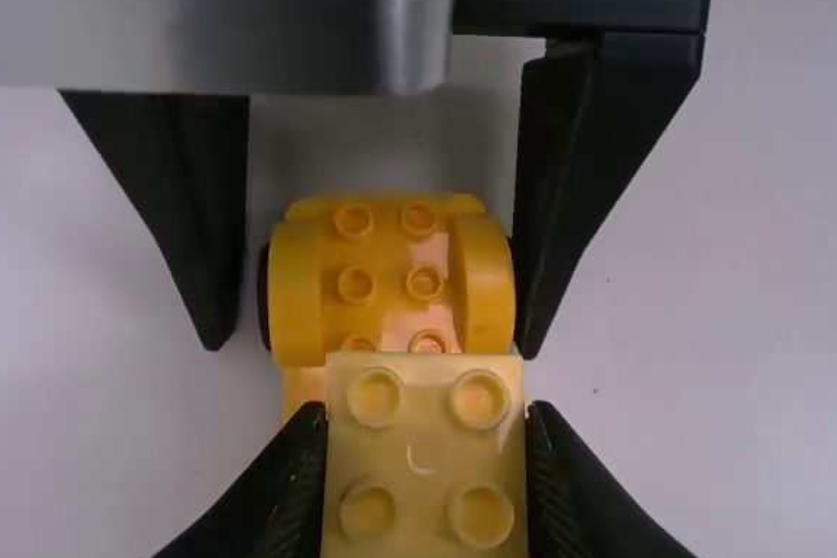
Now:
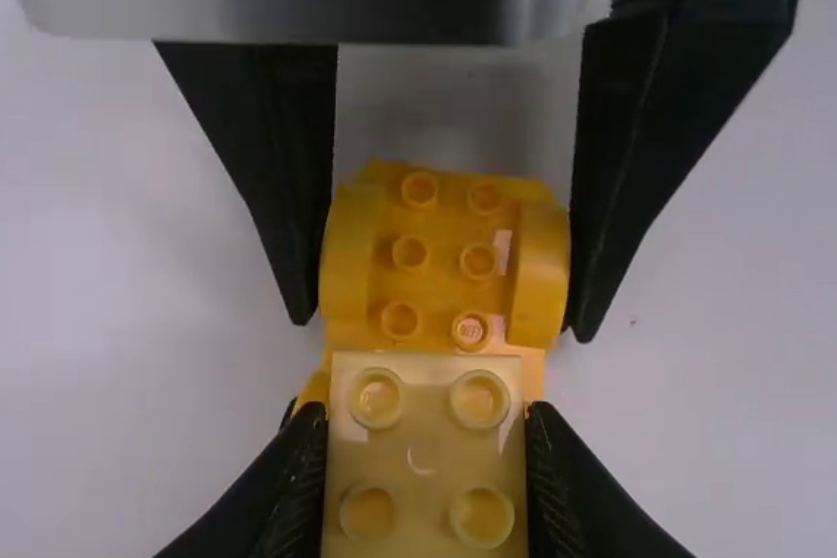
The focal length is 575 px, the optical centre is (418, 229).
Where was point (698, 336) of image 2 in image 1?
[652, 396]
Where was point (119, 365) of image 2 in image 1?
[51, 480]
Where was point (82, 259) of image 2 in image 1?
out of view
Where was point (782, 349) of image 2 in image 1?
[726, 403]
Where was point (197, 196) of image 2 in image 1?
[131, 281]
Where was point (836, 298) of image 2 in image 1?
[770, 349]
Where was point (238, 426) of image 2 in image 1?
hidden
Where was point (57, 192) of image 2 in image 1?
out of view
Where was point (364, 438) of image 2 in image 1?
moved
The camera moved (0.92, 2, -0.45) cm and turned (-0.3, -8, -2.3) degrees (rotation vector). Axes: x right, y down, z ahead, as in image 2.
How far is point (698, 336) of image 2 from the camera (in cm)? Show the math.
Match in image 1: (652, 396)
Lens distortion: small
Corrected for the turn = (652, 396) rotated by (0.3, 8, 2.3) degrees = (744, 416)
Parallax in y = 416 - 336 = 80 px
Pixels from centre = 416 - 229 = 187 px
Depth = (focal length · move down - pixels from centre · move ahead) / parallax = (575 · 2 - 187 · (-0.45)) / 80 = (1150 - (-84.15)) / 80 = 1234.15 / 80 = 15.4 cm
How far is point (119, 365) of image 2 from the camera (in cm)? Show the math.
Match in image 1: (51, 480)
Lens distortion: small
Corrected for the turn = (51, 480) rotated by (0.3, 8, 2.3) degrees = (147, 446)
Parallax in y = 446 - 365 = 81 px
Pixels from centre = 446 - 229 = 217 px
Depth = (focal length · move down - pixels from centre · move ahead) / parallax = (575 · 2 - 217 · (-0.45)) / 81 = (1150 - (-97.65)) / 81 = 1247.65 / 81 = 15.4 cm
